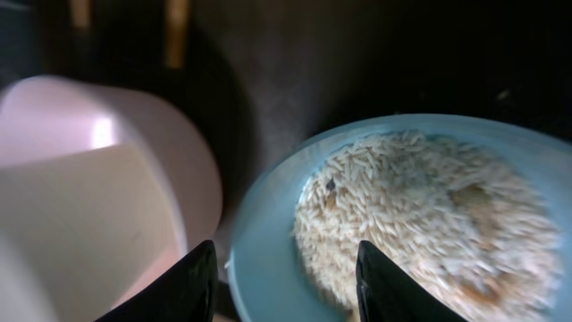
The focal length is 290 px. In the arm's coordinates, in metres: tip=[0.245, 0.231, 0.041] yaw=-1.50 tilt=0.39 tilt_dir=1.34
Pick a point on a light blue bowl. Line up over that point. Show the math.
Light blue bowl: at (274, 296)
Going straight down, the gripper lands at: (312, 217)
Error right in the picture: about -0.009 m
Error up in the picture: about -0.028 m
Picture right, in the arm's axes = (cos(yaw), sin(yaw)) = (cos(-1.50), sin(-1.50)) = (0.071, -0.997)
Picture up, in the arm's axes = (-sin(yaw), cos(yaw)) = (0.997, 0.071)
Move = error right * picture right + error up * picture up = -0.009 * (0.071, -0.997) + (-0.028) * (0.997, 0.071) = (-0.029, 0.007) m
Goal = tip + move = (0.245, 0.231) + (-0.029, 0.007) = (0.216, 0.238) m
Distance to move = sqrt((-0.029)^2 + 0.007^2) = 0.030 m
Lined up to begin with (within 0.02 m)? 0.030 >= 0.02, so no
